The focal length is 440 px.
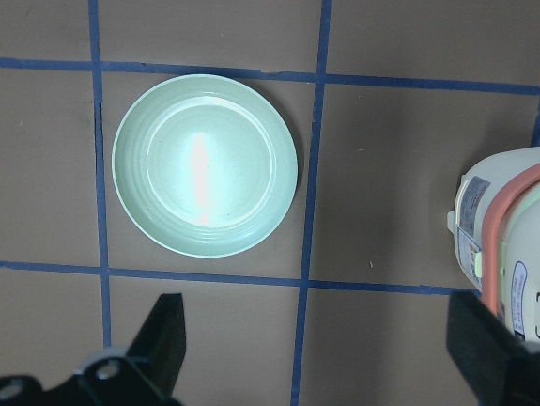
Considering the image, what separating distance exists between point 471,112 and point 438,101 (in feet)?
0.128

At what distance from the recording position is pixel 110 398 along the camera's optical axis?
94mm

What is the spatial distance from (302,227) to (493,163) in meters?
0.212

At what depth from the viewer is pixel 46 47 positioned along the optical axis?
478mm

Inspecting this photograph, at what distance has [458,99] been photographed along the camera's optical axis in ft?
1.540

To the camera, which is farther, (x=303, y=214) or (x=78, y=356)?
(x=78, y=356)

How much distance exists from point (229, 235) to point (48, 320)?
0.251 meters

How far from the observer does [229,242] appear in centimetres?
50.5

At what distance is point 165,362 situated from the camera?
119 mm

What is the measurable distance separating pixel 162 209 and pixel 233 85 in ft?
0.529

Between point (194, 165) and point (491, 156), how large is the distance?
0.326 m

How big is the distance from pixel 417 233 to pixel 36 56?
46.9 cm

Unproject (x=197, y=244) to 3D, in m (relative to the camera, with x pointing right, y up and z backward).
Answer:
(-0.083, -0.048, -0.505)

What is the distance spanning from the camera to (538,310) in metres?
0.308

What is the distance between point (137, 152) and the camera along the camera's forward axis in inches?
19.27

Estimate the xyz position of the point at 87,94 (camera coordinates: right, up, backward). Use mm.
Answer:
(-202, 120, -485)

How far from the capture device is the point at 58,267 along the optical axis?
52.6 cm

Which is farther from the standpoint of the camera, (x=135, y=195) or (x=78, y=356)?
(x=78, y=356)

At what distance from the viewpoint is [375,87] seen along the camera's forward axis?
1.546 ft

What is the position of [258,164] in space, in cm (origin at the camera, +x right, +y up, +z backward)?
(-1.3, 4.3, -48.9)

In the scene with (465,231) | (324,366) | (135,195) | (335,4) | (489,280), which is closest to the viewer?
(489,280)

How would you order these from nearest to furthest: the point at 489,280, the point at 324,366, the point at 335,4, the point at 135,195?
1. the point at 489,280
2. the point at 335,4
3. the point at 135,195
4. the point at 324,366
